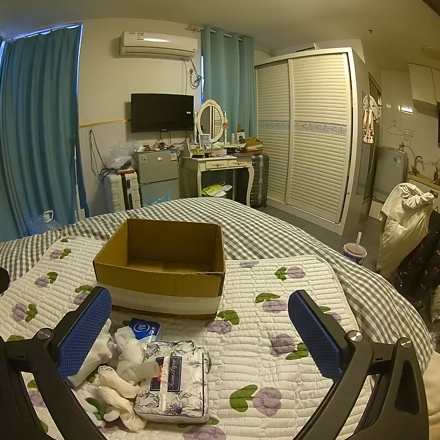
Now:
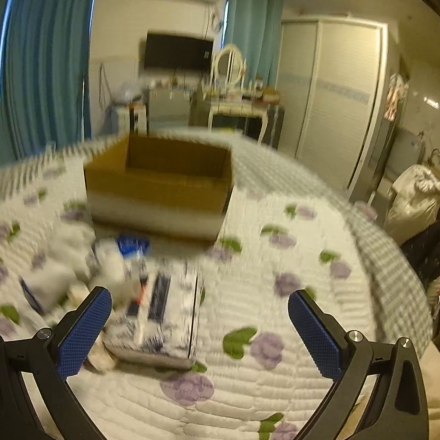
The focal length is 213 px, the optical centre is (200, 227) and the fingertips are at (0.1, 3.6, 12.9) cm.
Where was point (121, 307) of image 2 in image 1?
[144, 384]
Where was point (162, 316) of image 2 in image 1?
[179, 387]
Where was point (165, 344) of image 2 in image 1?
[184, 408]
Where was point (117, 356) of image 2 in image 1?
[146, 419]
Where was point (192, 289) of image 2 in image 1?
[200, 364]
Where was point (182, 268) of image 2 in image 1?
[190, 348]
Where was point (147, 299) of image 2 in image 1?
[165, 376]
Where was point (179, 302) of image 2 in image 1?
[191, 375]
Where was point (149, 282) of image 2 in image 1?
[165, 363]
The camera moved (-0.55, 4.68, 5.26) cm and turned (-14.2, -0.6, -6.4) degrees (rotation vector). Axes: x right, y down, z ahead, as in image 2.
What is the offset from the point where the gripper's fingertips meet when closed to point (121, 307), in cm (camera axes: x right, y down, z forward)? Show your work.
In image 1: (144, 384)
Lens distortion: too large to triangulate
Estimated depth ≈ 18.4 cm
Right of the camera ≈ -7.6 cm
Down from the camera ≈ 7.7 cm
From the fingertips = (right, down, depth) − fingertips = (-7.6, 7.7, 18.4) − (0.1, 3.6, 12.9) = (-7.7, 4.1, 5.5) cm
Between the fingers? no
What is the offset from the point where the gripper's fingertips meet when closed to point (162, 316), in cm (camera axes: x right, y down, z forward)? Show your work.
In image 1: (179, 387)
Lens distortion: too large to triangulate
Estimated depth ≈ 17.7 cm
Right of the camera ≈ -3.4 cm
Down from the camera ≈ 8.0 cm
From the fingertips = (right, down, depth) − fingertips = (-3.4, 8.0, 17.7) − (0.1, 3.6, 12.9) = (-3.5, 4.4, 4.8) cm
Between the fingers? no
